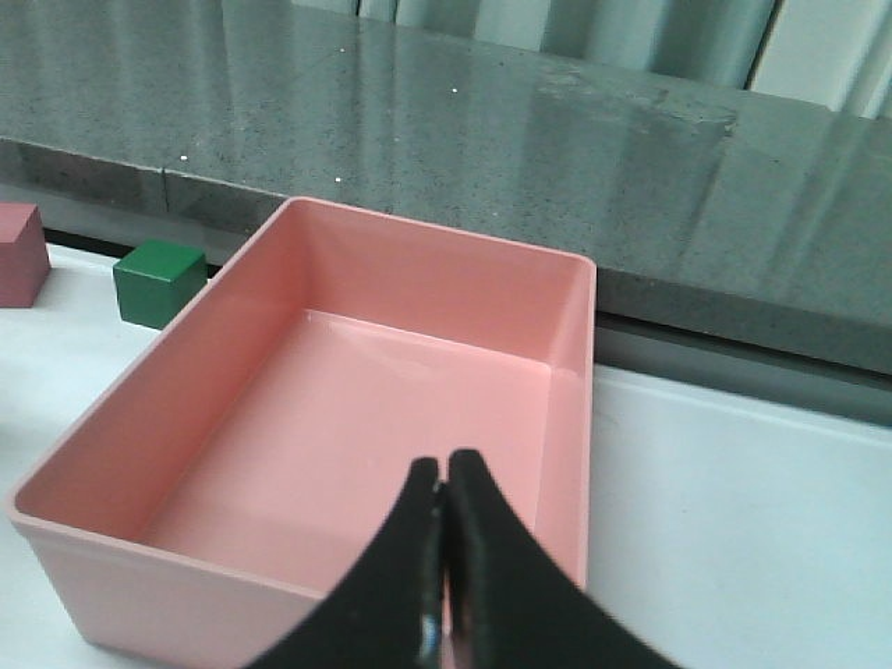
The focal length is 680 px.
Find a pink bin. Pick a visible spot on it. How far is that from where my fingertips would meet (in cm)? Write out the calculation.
Where the fingertips would meet: at (459, 506), depth ≈ 11.7 cm
Pink bin: at (434, 230), depth ≈ 51.7 cm
Ahead = object depth - fingertip depth = 51.7 - 11.7 = 40.0 cm
Right of the fingertips ≈ -0.8 cm
Down from the fingertips ≈ -9.8 cm
Straight-line distance = sqrt(ahead^2 + right^2 + down^2) = sqrt(40.0^2 + (-0.8)^2 + (-9.8)^2) = 41.2 cm
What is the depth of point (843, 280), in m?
0.562
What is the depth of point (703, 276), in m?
0.535
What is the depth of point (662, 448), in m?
0.511
